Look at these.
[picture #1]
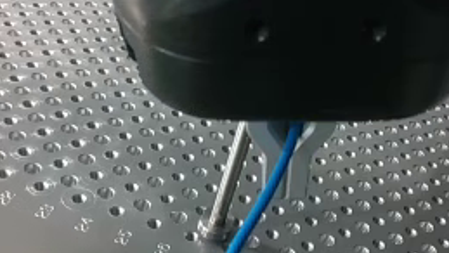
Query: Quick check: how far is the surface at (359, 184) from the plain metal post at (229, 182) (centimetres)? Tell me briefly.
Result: It comes to 12.1 cm.
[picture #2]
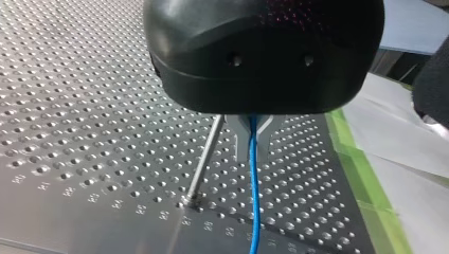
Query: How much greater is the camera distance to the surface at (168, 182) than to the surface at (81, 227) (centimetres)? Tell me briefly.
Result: 6.4 cm.
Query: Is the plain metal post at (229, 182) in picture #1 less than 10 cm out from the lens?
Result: no
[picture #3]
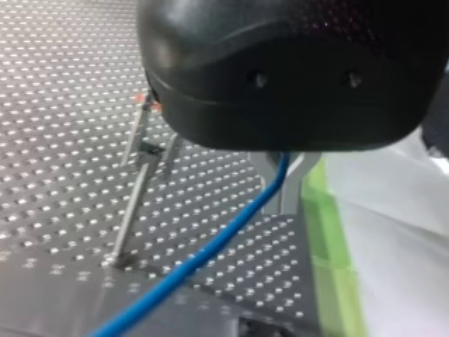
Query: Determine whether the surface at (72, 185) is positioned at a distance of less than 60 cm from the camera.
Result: yes
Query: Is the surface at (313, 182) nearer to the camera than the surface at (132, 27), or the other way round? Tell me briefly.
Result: It looks like the surface at (313, 182) is nearer.
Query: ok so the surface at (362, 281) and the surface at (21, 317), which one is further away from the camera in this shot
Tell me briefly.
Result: The surface at (362, 281), by depth.
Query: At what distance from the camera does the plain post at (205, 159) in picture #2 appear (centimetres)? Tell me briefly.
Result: 26.9 cm, roughly.
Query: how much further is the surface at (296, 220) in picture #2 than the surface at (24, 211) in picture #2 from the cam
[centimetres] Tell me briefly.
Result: Around 8.9 cm, I think.
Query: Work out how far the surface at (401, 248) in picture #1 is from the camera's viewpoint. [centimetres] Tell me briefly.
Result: Depth: 29.2 cm.
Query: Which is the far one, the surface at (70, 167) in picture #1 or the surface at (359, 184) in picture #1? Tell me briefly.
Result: The surface at (359, 184) in picture #1, it's more distant.
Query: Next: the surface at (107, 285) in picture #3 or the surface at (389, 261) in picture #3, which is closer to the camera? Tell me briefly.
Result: the surface at (107, 285) in picture #3
